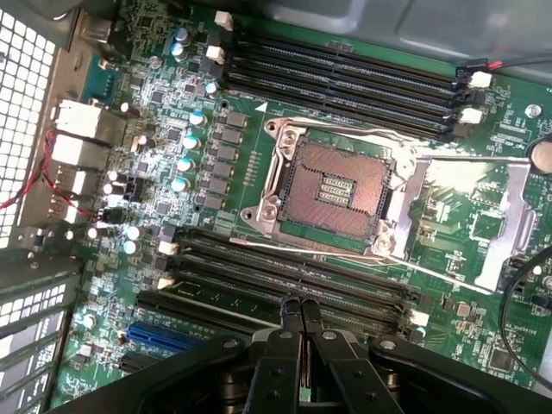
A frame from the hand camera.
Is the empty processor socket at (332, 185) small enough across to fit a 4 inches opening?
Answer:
yes
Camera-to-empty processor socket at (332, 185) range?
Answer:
about 8.1 inches
